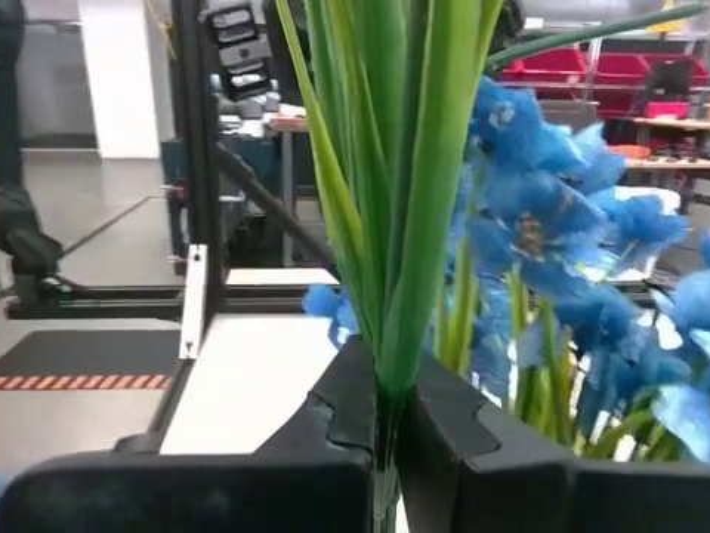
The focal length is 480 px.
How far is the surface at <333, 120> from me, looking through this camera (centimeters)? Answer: 9cm
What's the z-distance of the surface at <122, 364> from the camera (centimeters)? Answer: 199cm
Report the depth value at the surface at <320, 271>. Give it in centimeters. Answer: 79cm
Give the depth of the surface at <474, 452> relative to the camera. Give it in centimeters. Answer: 6cm
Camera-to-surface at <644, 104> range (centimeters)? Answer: 402cm
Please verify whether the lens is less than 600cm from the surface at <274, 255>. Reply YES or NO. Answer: YES
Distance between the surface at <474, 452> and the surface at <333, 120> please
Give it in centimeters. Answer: 6cm
